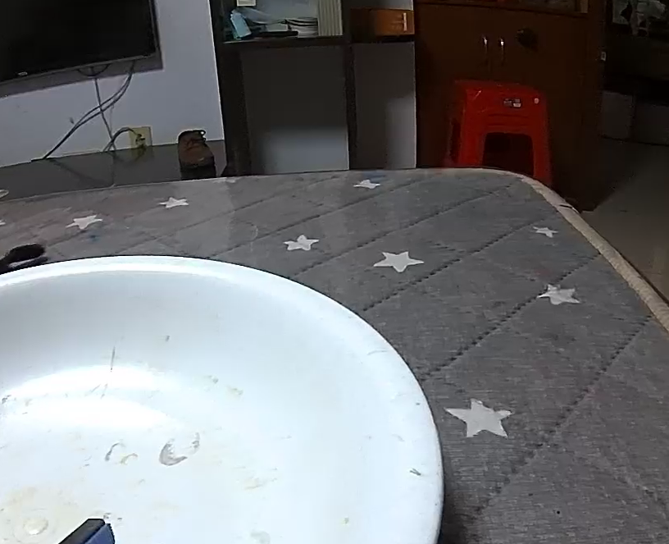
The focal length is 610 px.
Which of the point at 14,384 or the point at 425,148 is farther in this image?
the point at 425,148

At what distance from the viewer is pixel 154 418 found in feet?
0.658

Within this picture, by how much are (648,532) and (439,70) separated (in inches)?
82.92

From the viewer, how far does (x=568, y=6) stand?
2.093 metres

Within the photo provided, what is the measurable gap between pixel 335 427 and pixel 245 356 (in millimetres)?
54

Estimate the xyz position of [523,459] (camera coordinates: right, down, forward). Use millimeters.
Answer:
(64, 59, 189)

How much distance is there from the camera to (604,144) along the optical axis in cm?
335.2

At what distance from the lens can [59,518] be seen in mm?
158

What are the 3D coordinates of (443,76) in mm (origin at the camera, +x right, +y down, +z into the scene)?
(398, -703, 2095)

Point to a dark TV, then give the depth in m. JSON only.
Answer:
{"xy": [25, 1], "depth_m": 1.929}

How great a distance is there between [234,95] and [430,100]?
2.271 ft

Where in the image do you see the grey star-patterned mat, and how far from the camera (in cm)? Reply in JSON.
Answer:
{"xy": [545, 329], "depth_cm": 26.5}

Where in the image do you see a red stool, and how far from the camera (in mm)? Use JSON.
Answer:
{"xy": [500, 124], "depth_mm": 1900}

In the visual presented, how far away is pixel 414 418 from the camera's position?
5.96 inches

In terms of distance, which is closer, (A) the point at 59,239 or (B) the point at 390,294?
(B) the point at 390,294

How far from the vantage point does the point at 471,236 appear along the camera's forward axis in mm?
364

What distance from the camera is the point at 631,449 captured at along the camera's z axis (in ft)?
0.629

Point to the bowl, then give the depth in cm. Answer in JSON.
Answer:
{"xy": [127, 411], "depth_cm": 20.5}

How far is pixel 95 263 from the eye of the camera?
0.791 ft

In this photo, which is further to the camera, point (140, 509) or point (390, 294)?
point (390, 294)

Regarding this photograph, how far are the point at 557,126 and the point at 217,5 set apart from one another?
127.6 cm
